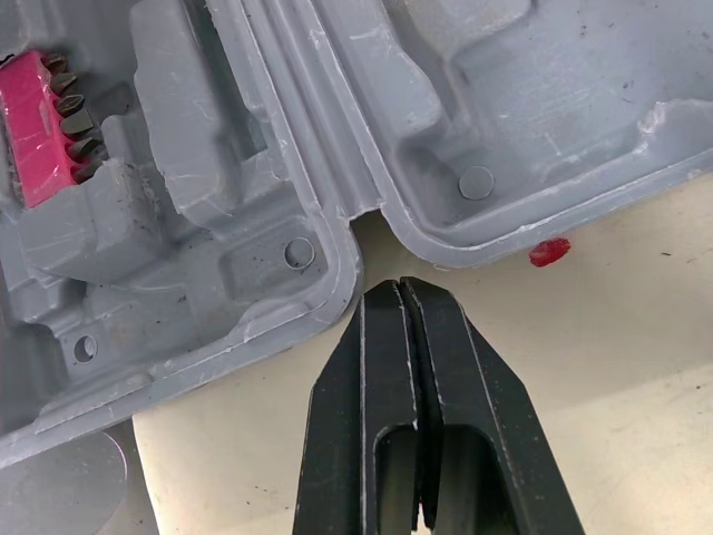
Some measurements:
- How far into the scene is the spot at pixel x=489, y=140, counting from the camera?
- It's 10cm away.
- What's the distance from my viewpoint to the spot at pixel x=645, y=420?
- Around 10cm.
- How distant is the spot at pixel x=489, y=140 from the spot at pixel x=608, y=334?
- About 5cm apart.
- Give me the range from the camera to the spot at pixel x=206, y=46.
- Close to 11cm.
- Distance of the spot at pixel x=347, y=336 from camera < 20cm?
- yes
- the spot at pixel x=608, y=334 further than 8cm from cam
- yes
